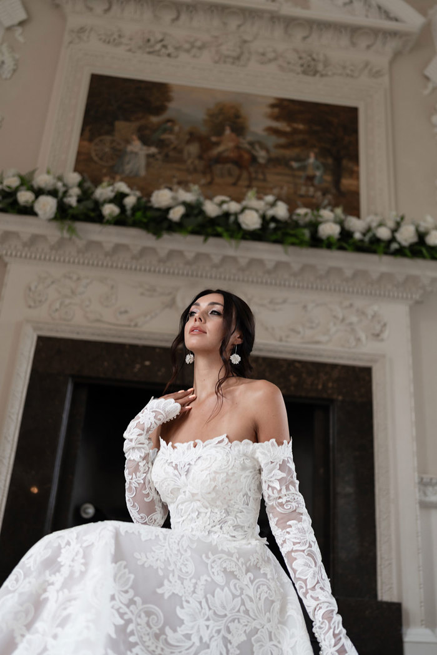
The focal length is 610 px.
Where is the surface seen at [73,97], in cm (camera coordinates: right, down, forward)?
(-150, -238, 629)

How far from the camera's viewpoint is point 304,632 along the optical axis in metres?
1.84

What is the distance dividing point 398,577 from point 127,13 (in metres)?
6.28

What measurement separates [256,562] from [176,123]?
527 centimetres

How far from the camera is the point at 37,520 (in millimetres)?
4703

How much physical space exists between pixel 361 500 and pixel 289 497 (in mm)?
3040

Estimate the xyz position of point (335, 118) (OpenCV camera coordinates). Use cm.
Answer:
(127, -226, 656)

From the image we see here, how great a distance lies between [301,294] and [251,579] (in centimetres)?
389

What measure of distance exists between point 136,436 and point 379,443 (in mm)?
3149

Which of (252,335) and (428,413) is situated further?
(428,413)

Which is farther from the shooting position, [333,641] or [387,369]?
[387,369]

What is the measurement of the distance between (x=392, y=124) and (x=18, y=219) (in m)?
4.09

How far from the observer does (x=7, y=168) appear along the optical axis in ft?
19.5

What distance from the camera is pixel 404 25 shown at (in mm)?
6715

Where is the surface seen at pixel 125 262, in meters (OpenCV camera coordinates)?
(-0.84, -0.59, 5.52)

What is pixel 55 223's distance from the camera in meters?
5.31

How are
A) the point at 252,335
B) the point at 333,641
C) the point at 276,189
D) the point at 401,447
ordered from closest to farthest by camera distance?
the point at 333,641, the point at 252,335, the point at 401,447, the point at 276,189

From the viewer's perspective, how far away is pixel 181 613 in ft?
5.55

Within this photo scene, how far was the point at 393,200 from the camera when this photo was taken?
20.3 feet

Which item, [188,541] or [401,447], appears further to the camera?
[401,447]

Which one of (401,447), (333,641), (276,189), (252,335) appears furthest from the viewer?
(276,189)

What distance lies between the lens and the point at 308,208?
6043 millimetres

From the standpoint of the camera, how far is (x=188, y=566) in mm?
1827
